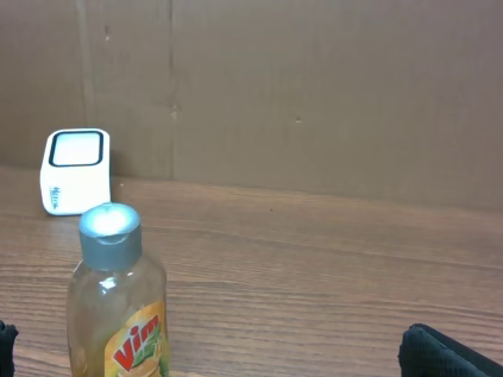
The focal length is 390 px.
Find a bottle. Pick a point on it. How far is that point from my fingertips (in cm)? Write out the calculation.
Where the fingertips would meet: pixel (215, 342), depth ≈ 9.5 cm
Bottle: pixel (115, 296), depth ≈ 19.7 cm
Forward = object depth - fingertip depth = 19.7 - 9.5 = 10.2 cm
Right of the fingertips ≈ -5.1 cm
Down from the fingertips ≈ 1.4 cm
Total distance = √(forward² + right² + down²) = √(10.2² + (-5.1)² + 1.4²) = 11.5 cm
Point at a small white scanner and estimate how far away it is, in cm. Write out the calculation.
Location: (75, 158)
Edge pixels: (41, 171), (108, 171)
Size in pixels = 108 - 41 = 67 px
True size ≈ 8.8 cm
Depth = focal length · true size / size in pixels = 390 · 8.8 / 67 = 51.2 cm
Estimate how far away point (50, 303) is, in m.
0.370
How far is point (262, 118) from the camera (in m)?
0.588
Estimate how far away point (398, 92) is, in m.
0.540
